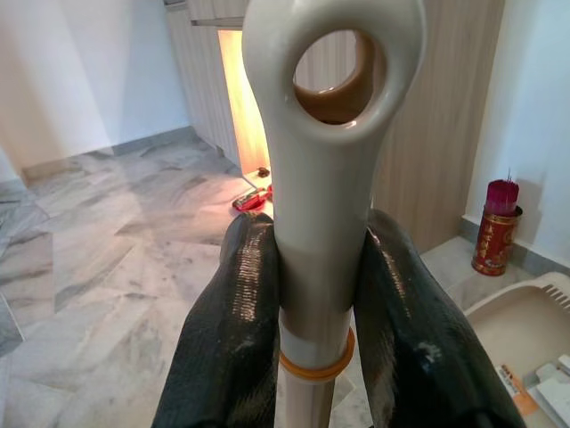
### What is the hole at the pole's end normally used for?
Hanging it up.

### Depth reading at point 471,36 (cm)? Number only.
91.2

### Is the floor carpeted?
No, it looks like marble.

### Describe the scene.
Two dark gripper fingers hold a pale pole with a rounded, holed end in a room with a grey-and-white marble-look floor. Behind it are wood-grain cabinets with a warm glow and a red item on the floor nearby. On the right, a red and gold can stands by the wall near a beige plastic container.

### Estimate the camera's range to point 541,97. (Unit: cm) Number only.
93.4

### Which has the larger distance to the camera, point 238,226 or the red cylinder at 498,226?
red cylinder at 498,226

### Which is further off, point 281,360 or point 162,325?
point 162,325

